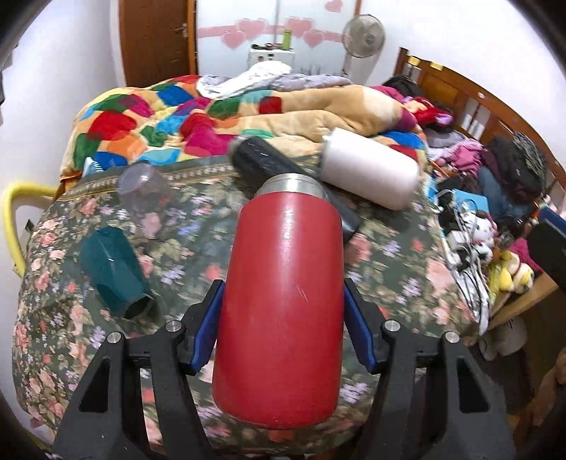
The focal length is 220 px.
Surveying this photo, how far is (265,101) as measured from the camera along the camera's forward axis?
2.076 ft

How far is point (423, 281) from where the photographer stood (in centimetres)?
23.5

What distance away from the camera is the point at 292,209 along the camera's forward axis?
0.09 m

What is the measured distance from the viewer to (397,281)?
9.24 inches

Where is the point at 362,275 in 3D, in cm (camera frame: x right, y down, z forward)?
(9.2, 5.4, 23.7)

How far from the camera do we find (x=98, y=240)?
162 mm

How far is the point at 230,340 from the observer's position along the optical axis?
2.68 inches

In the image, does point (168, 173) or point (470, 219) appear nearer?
point (168, 173)

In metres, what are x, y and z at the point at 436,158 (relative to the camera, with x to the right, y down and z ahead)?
(0.746, -0.339, 0.830)

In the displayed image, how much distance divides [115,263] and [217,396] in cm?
17.4

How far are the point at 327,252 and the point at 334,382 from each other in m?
0.05

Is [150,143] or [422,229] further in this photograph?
[150,143]

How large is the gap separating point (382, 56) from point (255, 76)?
1.36 meters

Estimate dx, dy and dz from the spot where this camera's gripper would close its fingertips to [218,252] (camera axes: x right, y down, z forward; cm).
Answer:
(-7.4, -0.7, 11.0)

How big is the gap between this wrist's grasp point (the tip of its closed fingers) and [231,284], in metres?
0.05

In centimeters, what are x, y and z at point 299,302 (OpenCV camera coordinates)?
(0.5, 2.5, 7.1)

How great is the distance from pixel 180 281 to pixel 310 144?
486 mm

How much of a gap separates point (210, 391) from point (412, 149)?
742 mm

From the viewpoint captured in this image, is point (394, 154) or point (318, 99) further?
point (318, 99)

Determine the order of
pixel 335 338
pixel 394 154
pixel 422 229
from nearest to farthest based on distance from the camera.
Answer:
1. pixel 335 338
2. pixel 394 154
3. pixel 422 229

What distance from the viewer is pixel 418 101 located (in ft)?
2.61

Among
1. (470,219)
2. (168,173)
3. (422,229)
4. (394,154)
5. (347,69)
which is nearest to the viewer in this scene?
(394,154)

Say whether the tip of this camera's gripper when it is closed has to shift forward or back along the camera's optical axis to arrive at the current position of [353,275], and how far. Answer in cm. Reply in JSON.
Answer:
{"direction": "forward", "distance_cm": 10.6}

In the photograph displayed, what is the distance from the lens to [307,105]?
608 millimetres

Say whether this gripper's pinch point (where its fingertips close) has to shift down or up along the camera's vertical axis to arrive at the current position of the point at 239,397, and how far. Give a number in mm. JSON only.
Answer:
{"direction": "down", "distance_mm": 22}

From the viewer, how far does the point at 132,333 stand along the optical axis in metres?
0.17

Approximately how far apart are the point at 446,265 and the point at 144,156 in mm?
670
